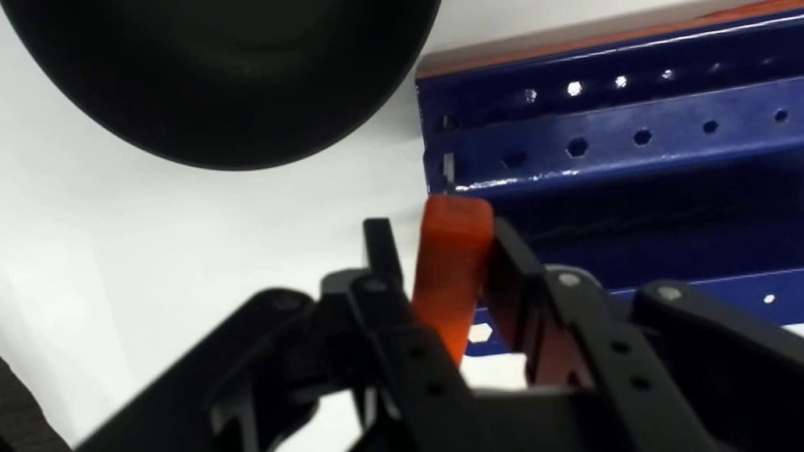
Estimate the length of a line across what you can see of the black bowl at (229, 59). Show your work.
Actual size ≈ 16.1 cm
Opposite edges: (40, 65), (411, 65)
Size in the image = 411 - 40 = 371 px
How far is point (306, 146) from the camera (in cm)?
26.0
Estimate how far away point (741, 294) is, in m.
0.253
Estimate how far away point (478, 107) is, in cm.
27.7
